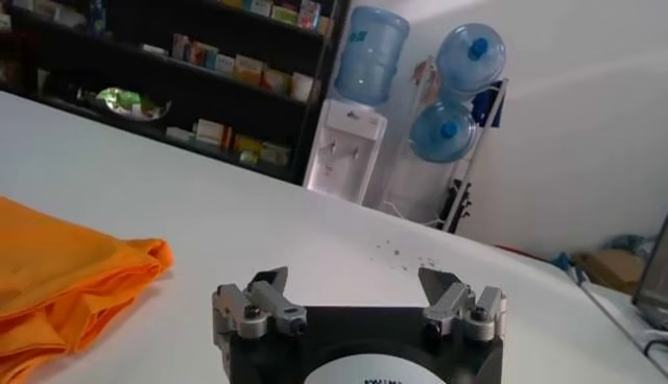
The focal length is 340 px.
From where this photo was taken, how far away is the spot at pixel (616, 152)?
It's 1788 millimeters away.
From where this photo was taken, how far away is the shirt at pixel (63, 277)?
It's 258 millimeters away.
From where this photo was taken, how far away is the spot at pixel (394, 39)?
It's 1465 millimeters away.
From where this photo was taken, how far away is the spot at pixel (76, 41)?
It's 1895 millimeters away.
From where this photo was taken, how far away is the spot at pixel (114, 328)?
It's 267 millimeters away.
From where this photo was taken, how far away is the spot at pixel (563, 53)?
It's 1667 millimeters away.
